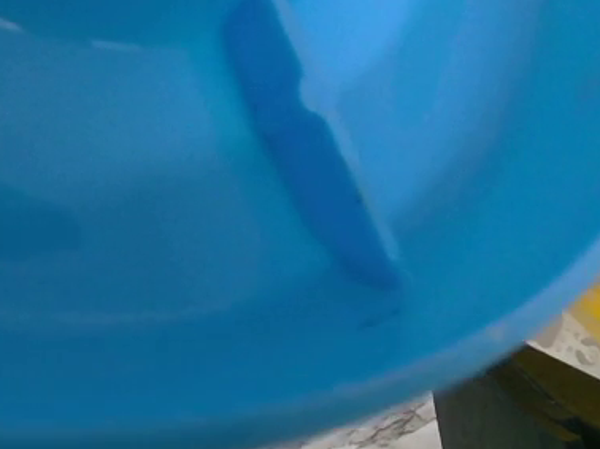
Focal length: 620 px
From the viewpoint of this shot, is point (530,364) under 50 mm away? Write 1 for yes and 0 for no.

0

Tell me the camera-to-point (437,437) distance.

roughly 255 mm

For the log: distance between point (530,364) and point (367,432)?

roughly 157 mm

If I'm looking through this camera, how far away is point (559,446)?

roughly 72 mm

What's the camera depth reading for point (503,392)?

roughly 91 mm

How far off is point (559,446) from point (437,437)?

roughly 195 mm

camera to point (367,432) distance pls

roughly 241 mm

